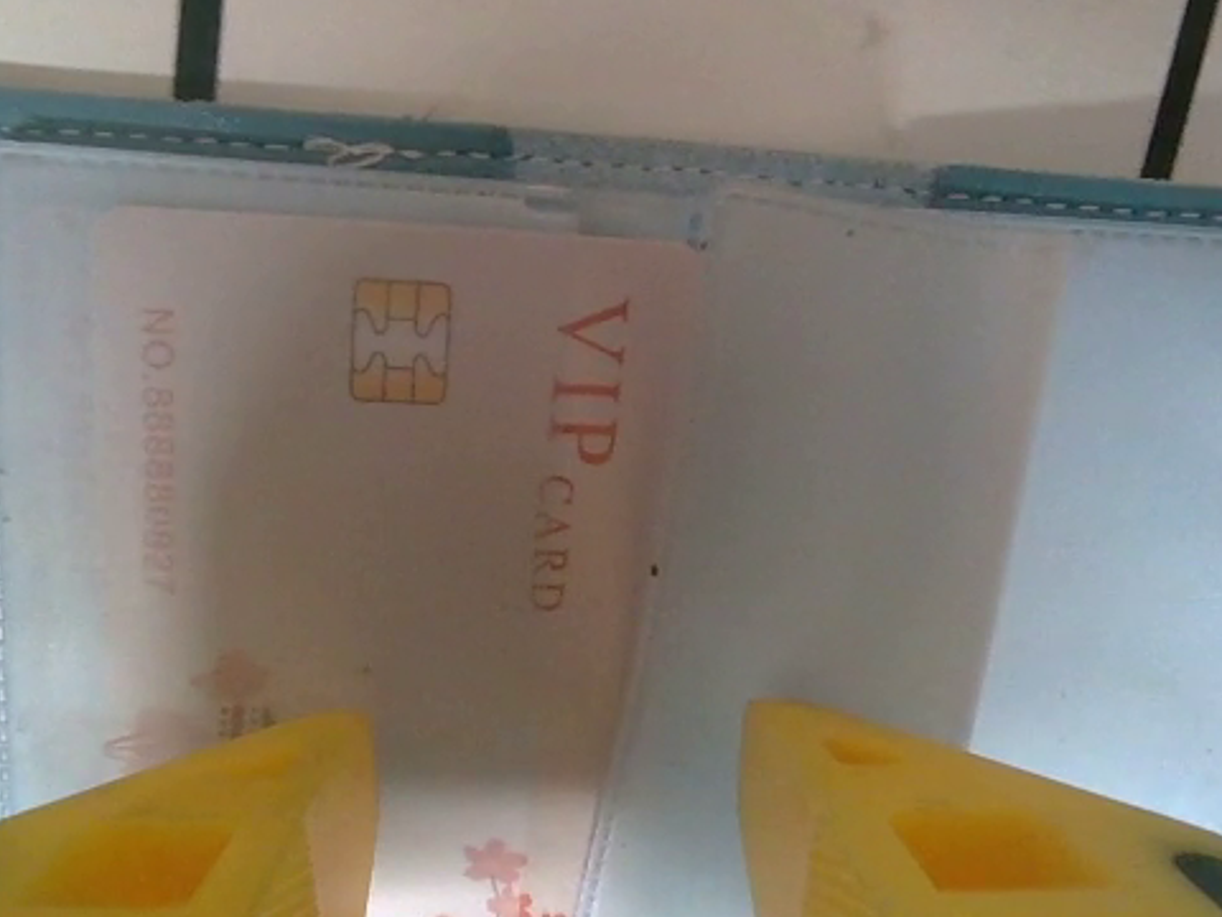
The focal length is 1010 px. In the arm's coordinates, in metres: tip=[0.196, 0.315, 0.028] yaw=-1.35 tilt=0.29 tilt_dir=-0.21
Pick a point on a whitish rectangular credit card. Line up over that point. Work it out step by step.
Whitish rectangular credit card: pixel (385, 536)
Spot straight below the gripper: (551, 734)
Gap right in the picture ≈ -0.015 m
Gap up in the picture ≈ 0.022 m
Picture right, in the arm's axes = (cos(yaw), sin(yaw)) = (cos(-1.35), sin(-1.35)) = (0.219, -0.976)
Picture up, in the arm's axes = (-sin(yaw), cos(yaw)) = (0.976, 0.219)
Move = gap right × picture right + gap up × picture up = -0.015 × (0.219, -0.976) + 0.022 × (0.976, 0.219) = (0.018, 0.019) m
New position = tip + move = (0.196, 0.315) + (0.018, 0.019) = (0.214, 0.334) m
Distance to move = √(0.018² + 0.019²) = 0.026 m
Lined up to begin with (within 0.02 m)? 0.026 ≥ 0.02, so no
